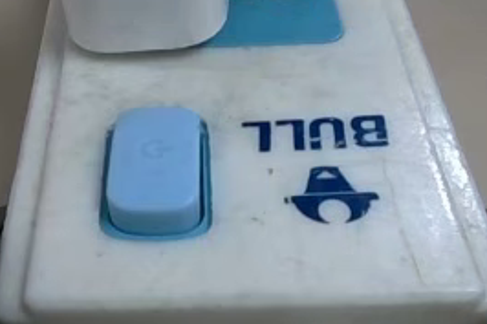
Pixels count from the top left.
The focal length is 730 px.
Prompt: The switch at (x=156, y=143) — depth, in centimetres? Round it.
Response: That's 9 centimetres.

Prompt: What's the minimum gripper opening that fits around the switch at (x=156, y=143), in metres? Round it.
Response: I'd say 0.01 metres.

